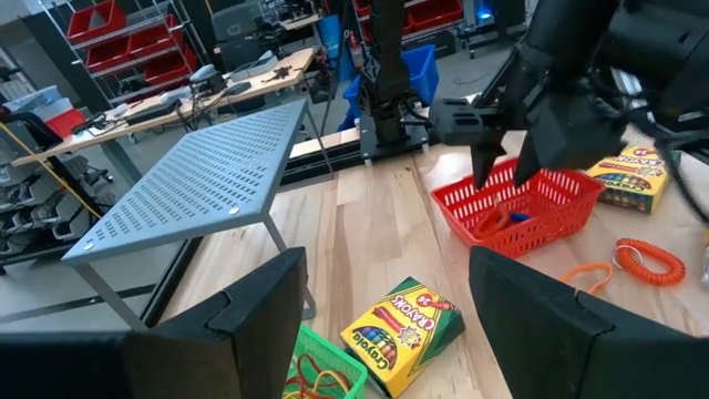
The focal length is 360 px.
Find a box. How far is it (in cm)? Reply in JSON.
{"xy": [400, 336], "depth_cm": 33.0}
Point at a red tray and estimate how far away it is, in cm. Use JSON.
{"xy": [559, 210], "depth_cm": 36.3}
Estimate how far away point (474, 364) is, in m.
0.32
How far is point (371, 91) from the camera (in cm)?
59.0
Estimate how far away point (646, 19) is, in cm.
21.9
